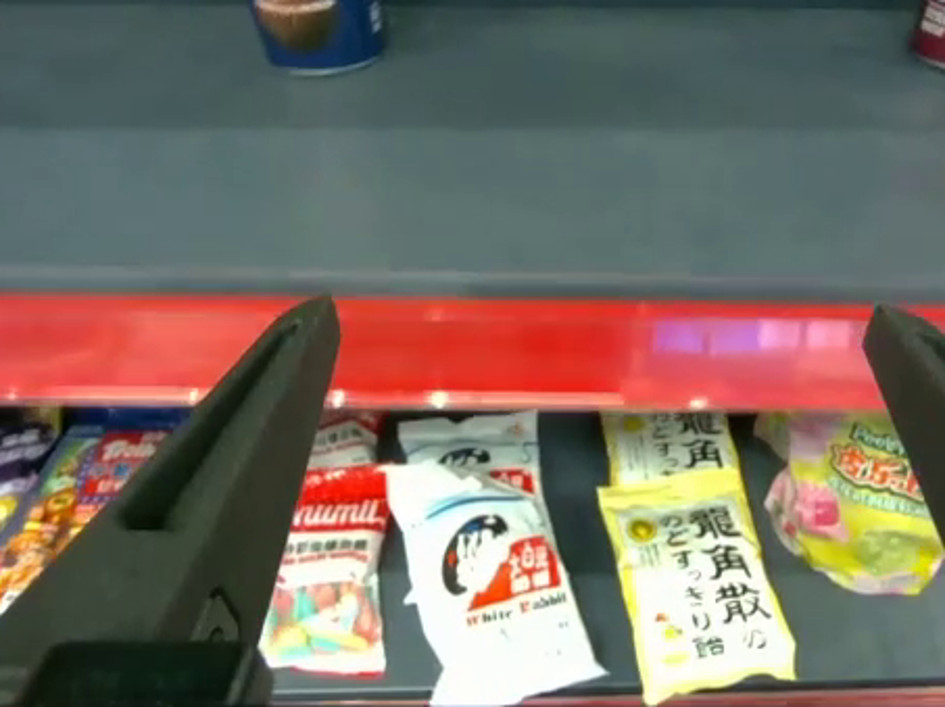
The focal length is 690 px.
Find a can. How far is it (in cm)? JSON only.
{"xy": [313, 5], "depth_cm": 30.8}
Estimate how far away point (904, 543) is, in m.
0.48
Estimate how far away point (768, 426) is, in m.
0.60
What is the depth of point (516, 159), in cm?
27.3
